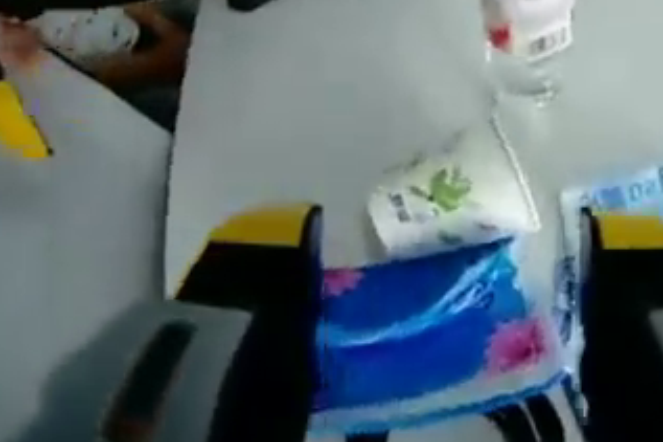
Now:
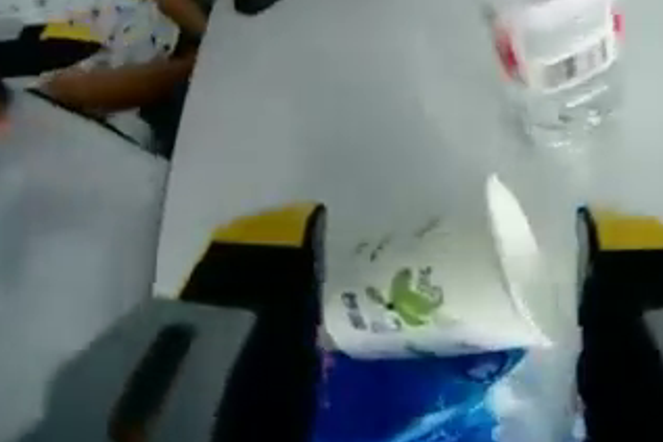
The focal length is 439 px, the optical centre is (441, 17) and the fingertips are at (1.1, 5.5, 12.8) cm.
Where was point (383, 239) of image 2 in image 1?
[416, 157]
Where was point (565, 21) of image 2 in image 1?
[545, 11]
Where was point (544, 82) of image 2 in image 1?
[527, 51]
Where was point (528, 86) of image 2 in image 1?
[511, 55]
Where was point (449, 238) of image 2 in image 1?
[471, 147]
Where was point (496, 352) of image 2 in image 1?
[507, 238]
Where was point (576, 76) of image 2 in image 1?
[544, 50]
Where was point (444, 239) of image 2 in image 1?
[467, 149]
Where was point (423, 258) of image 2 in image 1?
[453, 161]
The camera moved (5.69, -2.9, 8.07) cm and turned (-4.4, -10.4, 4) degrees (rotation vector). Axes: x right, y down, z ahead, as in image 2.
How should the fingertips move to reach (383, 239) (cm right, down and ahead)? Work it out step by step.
In image 1: (416, 157)
Lens distortion: noticeable, but triangulation still works here
With the camera's turn undone = (416, 157) rotated by (4.4, 10.4, -4) degrees = (504, 120)
Shift in x = 504 - 383 = 121 px
Pixels from centre = 504 - 441 = 63 px
Depth = (focal length × move right - pixels from centre × move ahead) / shift = (439 × 5.69 - 63 × 8.07) / 121 = (2497.91 - 508.41) / 121 = 1989.5 / 121 = 16.4 cm
Right of the camera ≈ -2.4 cm
Down from the camera ≈ 9.2 cm
Offset = (right, down, depth) - fingertips = (-2.4, 9.2, 16.4) - (1.1, 5.5, 12.8) = (-3.5, 3.7, 3.6) cm
Between the fingers? no
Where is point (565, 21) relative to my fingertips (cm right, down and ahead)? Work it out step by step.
In image 1: (545, 11)
Lens distortion: small
With the camera's turn undone = (545, 11) rotated by (4.4, 10.4, -4) degrees = (633, -35)
Shift in x = 633 - 565 = 68 px
Pixels from centre = 633 - 441 = 192 px
Depth = (focal length × move right - pixels from centre × move ahead) / shift = (439 × 5.69 - 192 × 8.07) / 68 = (2497.91 - 1549.44) / 68 = 948.47 / 68 = 13.9 cm
Right of the camera ≈ 4.1 cm
Down from the camera ≈ 0.2 cm
Offset = (right, down, depth) - fingertips = (4.1, 0.2, 13.9) - (1.1, 5.5, 12.8) = (3.0, -5.3, 1.1) cm
Between the fingers? no
